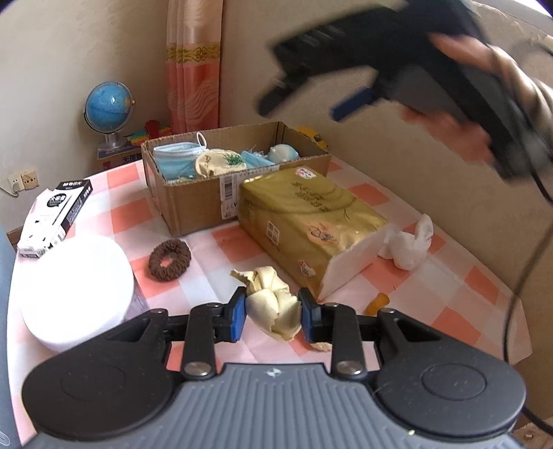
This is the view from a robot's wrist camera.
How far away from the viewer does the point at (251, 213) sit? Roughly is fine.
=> 269 mm
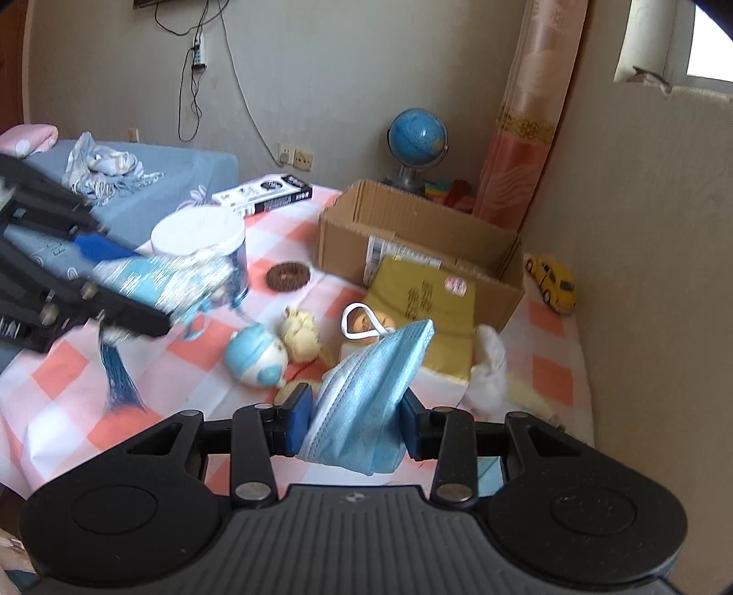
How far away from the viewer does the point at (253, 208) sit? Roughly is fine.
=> 468 mm
